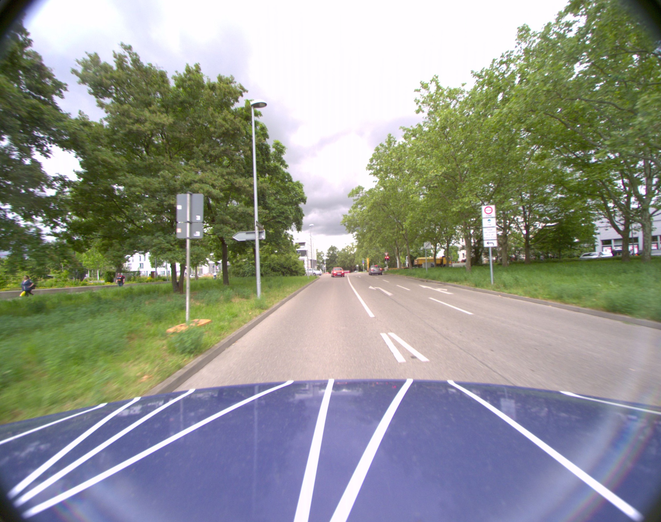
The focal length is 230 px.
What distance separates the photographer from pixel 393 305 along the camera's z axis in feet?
28.2

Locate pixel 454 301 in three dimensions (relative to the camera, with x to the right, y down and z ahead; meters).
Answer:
(4.80, 1.50, 9.08)

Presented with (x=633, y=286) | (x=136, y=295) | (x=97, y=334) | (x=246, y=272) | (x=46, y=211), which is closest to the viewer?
(x=97, y=334)

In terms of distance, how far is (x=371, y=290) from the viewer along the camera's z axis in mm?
13403

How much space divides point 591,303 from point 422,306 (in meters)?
4.54

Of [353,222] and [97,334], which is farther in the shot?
[353,222]

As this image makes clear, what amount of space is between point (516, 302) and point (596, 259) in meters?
33.0

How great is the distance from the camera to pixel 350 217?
36149 mm

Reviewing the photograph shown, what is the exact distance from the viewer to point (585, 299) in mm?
6975

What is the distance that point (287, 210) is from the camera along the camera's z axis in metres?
15.2

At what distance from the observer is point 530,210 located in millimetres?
32770

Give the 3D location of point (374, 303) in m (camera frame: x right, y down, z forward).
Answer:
(1.67, 1.58, 9.15)

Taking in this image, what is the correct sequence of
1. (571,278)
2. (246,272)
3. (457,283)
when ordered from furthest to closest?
1. (246,272)
2. (457,283)
3. (571,278)

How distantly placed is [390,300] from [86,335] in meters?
8.91

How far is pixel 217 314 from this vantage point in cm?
672

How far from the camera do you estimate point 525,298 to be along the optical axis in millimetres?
8309

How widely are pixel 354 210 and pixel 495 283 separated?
26.3m

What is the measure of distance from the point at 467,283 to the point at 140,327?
14.5 m

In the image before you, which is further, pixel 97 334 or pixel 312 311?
pixel 312 311

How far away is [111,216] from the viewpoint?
961 centimetres

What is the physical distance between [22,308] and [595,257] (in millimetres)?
49128

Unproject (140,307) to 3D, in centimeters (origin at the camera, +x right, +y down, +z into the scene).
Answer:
(-612, 141, 743)

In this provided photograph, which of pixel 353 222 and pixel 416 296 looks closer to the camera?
pixel 416 296
